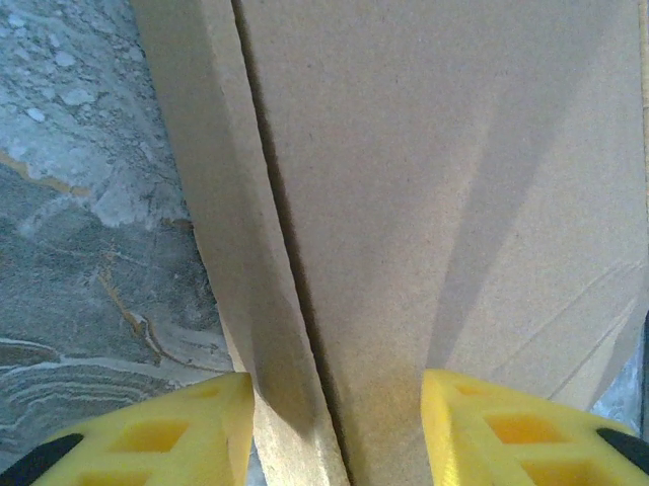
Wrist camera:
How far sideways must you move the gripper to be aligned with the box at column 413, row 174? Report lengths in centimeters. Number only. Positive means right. 1.7
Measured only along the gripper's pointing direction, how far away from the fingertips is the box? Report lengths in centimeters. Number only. 1.6
